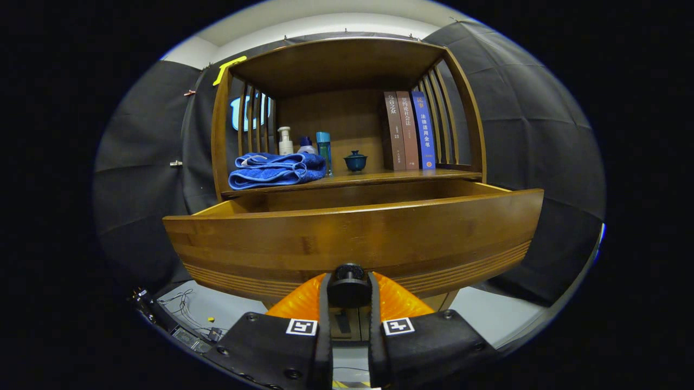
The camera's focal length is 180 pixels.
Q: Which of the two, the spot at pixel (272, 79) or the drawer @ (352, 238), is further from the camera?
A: spot at pixel (272, 79)
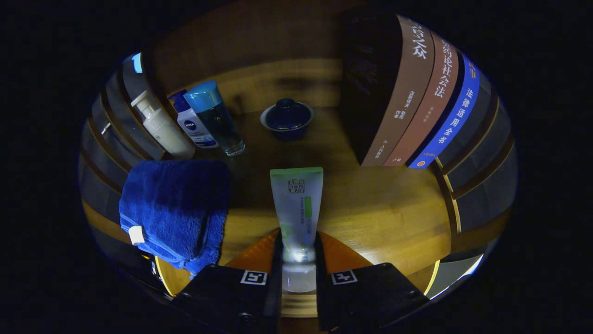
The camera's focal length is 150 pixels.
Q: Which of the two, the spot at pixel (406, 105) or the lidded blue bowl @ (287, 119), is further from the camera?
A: lidded blue bowl @ (287, 119)
